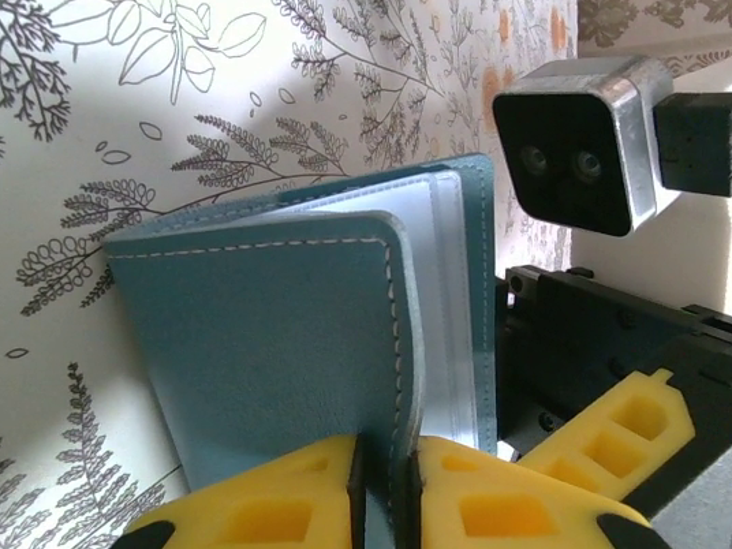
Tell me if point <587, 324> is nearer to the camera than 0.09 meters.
No.
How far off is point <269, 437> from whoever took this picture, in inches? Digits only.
4.1
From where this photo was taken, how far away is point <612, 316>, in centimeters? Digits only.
14.8
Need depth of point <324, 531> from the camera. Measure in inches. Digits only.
2.4
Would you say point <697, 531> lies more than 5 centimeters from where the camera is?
Yes.
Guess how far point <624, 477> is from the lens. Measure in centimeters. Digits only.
9.5
